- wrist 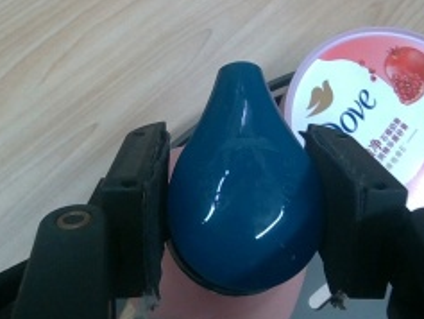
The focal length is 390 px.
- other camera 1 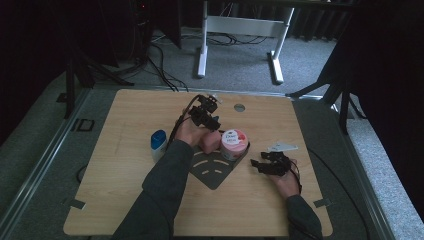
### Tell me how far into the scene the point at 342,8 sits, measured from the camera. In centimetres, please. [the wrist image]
approximately 26.8 cm

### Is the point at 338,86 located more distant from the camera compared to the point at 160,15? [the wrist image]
no

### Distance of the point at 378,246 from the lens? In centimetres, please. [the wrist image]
approximately 7.8 cm

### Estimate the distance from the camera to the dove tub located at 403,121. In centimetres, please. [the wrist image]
approximately 17.0 cm

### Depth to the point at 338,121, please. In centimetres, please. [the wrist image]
approximately 16.9 cm

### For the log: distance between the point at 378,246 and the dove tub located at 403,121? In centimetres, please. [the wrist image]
approximately 11.0 cm

